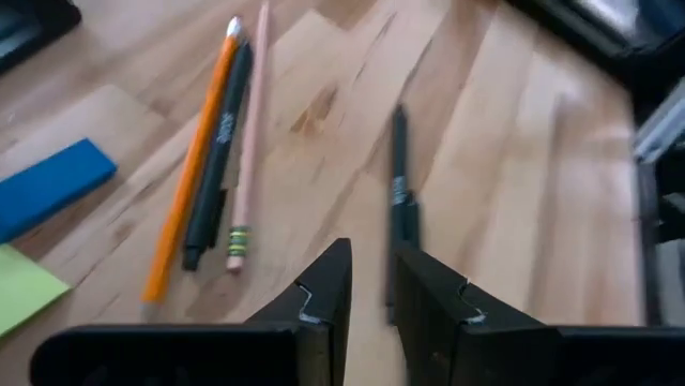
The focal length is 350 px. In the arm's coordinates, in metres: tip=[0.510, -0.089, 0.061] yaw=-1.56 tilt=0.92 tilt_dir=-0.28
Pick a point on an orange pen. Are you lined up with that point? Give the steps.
Orange pen: at (194, 176)
Where the gripper would land, going straight down: (317, 302)
Error right in the image ≈ -0.065 m
Error up in the image ≈ 0.054 m
Image right, in the arm's axes = (cos(yaw), sin(yaw)) = (cos(-1.56), sin(-1.56)) = (0.011, -1.000)
Image up, in the arm's axes = (-sin(yaw), cos(yaw)) = (1.000, 0.011)
Move = error right * image right + error up * image up = -0.065 * (0.011, -1.000) + 0.054 * (1.000, 0.011) = (0.053, 0.066) m
Target = tip + move = (0.510, -0.089) + (0.053, 0.066) = (0.563, -0.023) m
Distance to move = sqrt(0.053^2 + 0.066^2) = 0.085 m
Lined up (within 0.02 m)? 0.085 >= 0.02, so no
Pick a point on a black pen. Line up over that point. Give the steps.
Black pen: at (398, 186)
Where the gripper would land, going straight down: (317, 302)
Error right in the image ≈ 0.045 m
Error up in the image ≈ 0.070 m
Image right, in the arm's axes = (cos(yaw), sin(yaw)) = (cos(-1.56), sin(-1.56)) = (0.011, -1.000)
Image up, in the arm's axes = (-sin(yaw), cos(yaw)) = (1.000, 0.011)
Move = error right * image right + error up * image up = 0.045 * (0.011, -1.000) + 0.070 * (1.000, 0.011) = (0.070, -0.044) m
Target = tip + move = (0.510, -0.089) + (0.070, -0.044) = (0.580, -0.133) m
Distance to move = sqrt(0.070^2 + (-0.044)^2) = 0.083 m
Already lined up (within 0.02 m)? 0.083 >= 0.02, so no
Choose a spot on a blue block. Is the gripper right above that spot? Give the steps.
Blue block: at (49, 185)
Where the gripper would land, going straight down: (317, 302)
Error right in the image ≈ -0.118 m
Error up in the image ≈ 0.035 m
Image right, in the arm's axes = (cos(yaw), sin(yaw)) = (cos(-1.56), sin(-1.56)) = (0.011, -1.000)
Image up, in the arm's axes = (-sin(yaw), cos(yaw)) = (1.000, 0.011)
Move = error right * image right + error up * image up = -0.118 * (0.011, -1.000) + 0.035 * (1.000, 0.011) = (0.034, 0.118) m
Target = tip + move = (0.510, -0.089) + (0.034, 0.118) = (0.544, 0.029) m
Distance to move = sqrt(0.034^2 + 0.118^2) = 0.123 m
Lined up (within 0.02 m)? 0.123 >= 0.02, so no
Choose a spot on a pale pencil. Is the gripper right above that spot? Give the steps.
Pale pencil: at (252, 145)
Where the gripper would land, going straight down: (317, 302)
Error right in the image ≈ -0.041 m
Error up in the image ≈ 0.079 m
Image right, in the arm's axes = (cos(yaw), sin(yaw)) = (cos(-1.56), sin(-1.56)) = (0.011, -1.000)
Image up, in the arm's axes = (-sin(yaw), cos(yaw)) = (1.000, 0.011)
Move = error right * image right + error up * image up = -0.041 * (0.011, -1.000) + 0.079 * (1.000, 0.011) = (0.079, 0.042) m
Target = tip + move = (0.510, -0.089) + (0.079, 0.042) = (0.589, -0.047) m
Distance to move = sqrt(0.079^2 + 0.042^2) = 0.089 m
Lined up (within 0.02 m)? 0.089 >= 0.02, so no
